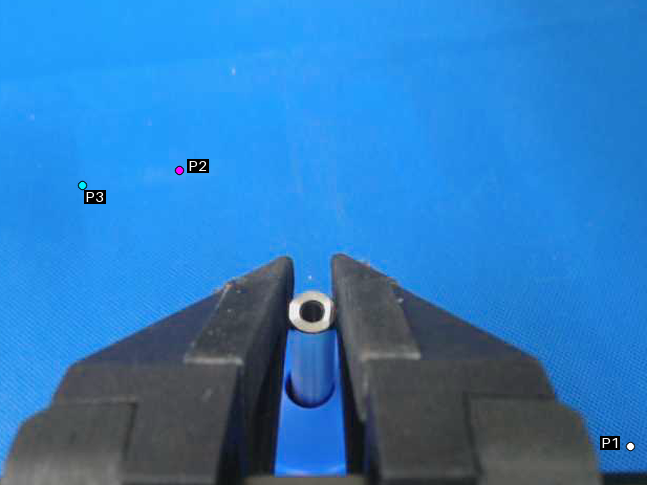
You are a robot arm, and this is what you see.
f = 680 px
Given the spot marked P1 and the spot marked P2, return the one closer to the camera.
The spot marked P1 is closest.
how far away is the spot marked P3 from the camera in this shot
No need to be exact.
The spot marked P3 sits about 11 inches away.
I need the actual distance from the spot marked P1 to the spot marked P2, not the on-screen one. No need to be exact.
It's about 8 inches.
